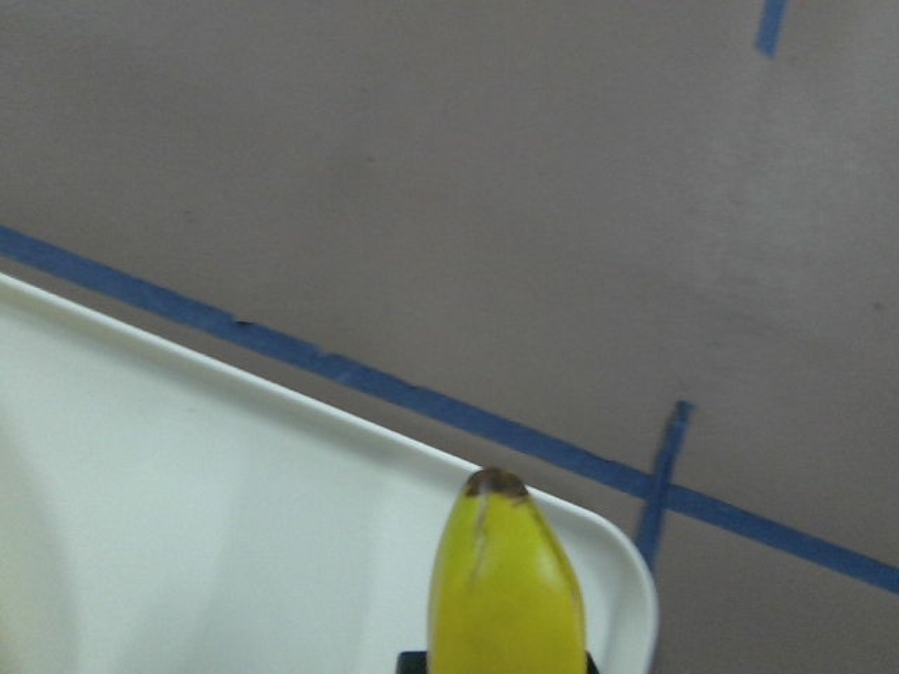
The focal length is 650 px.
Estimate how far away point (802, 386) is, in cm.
26.7
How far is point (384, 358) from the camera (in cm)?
23.9
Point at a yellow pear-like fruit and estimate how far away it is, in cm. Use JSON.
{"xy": [507, 604], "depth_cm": 13.2}
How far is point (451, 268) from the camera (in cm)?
24.9
